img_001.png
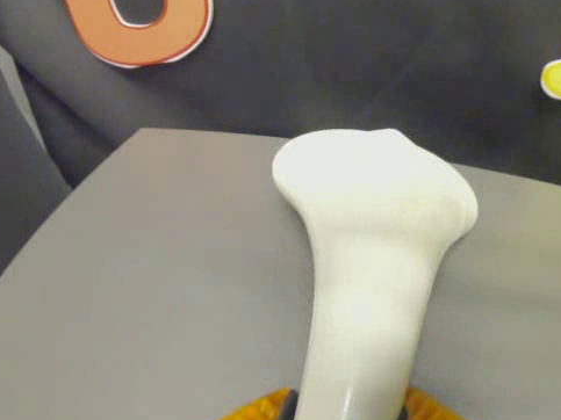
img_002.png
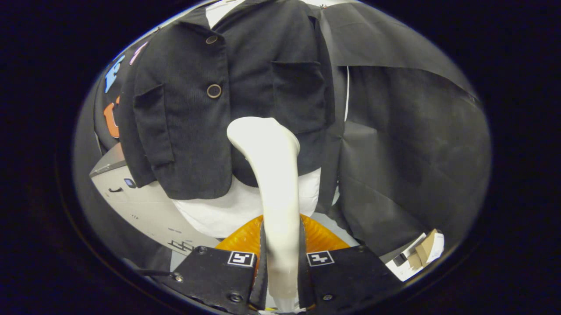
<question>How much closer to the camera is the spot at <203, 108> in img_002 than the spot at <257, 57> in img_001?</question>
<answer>23.0 centimeters</answer>
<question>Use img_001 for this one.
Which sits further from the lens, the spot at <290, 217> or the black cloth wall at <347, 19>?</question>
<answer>the black cloth wall at <347, 19></answer>
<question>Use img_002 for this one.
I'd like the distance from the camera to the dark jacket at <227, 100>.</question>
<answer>16.7 centimeters</answer>
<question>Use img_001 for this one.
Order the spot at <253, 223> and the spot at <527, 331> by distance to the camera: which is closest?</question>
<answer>the spot at <527, 331></answer>
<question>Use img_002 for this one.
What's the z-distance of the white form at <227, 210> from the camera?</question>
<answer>24.0 centimeters</answer>
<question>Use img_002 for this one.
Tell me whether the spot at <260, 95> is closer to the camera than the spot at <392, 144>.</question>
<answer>yep</answer>
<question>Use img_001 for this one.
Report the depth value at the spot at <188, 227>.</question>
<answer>19.8 centimeters</answer>
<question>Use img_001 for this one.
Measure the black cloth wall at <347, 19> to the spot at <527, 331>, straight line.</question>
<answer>34.4 centimeters</answer>
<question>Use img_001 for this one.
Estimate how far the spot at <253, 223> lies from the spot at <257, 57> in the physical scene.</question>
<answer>28.6 centimeters</answer>
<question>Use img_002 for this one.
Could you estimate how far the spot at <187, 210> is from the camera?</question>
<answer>20.8 centimeters</answer>
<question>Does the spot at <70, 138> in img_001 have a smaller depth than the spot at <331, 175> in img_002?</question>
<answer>yep</answer>
